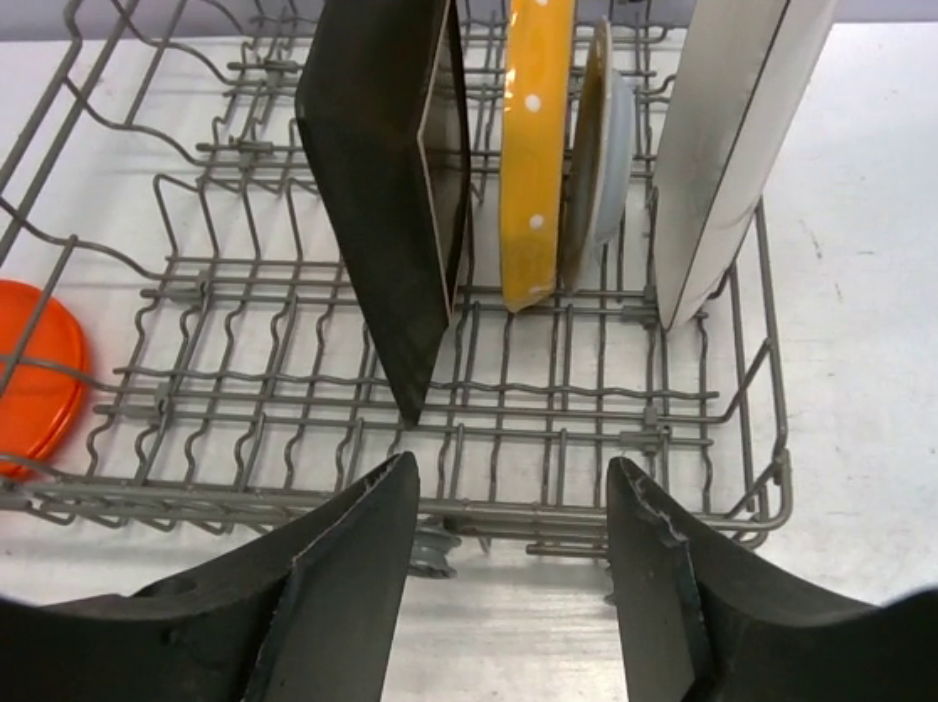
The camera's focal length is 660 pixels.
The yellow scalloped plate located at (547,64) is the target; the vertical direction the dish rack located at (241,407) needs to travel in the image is up.
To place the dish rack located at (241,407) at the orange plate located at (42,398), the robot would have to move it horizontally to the left in the image.
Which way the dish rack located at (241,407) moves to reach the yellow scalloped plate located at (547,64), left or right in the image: right.
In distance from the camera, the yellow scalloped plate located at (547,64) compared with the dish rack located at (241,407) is closer.
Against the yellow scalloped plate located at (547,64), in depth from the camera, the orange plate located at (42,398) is farther.
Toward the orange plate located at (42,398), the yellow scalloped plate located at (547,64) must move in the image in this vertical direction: down.
